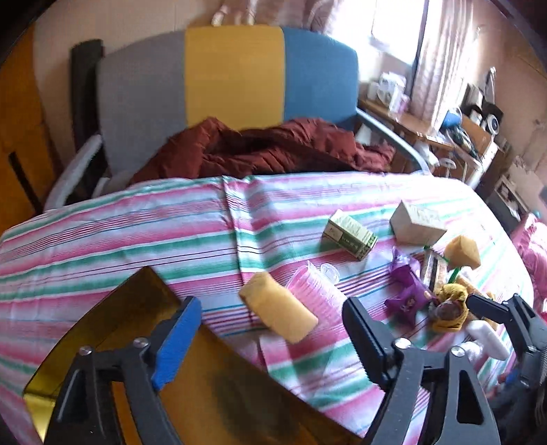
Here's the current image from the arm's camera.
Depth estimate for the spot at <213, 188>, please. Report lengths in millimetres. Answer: 351
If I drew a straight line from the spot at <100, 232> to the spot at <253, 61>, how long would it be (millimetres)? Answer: 761
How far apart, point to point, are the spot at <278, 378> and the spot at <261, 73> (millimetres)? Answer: 892
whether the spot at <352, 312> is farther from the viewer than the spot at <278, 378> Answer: Nope.
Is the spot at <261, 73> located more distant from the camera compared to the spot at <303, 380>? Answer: Yep.
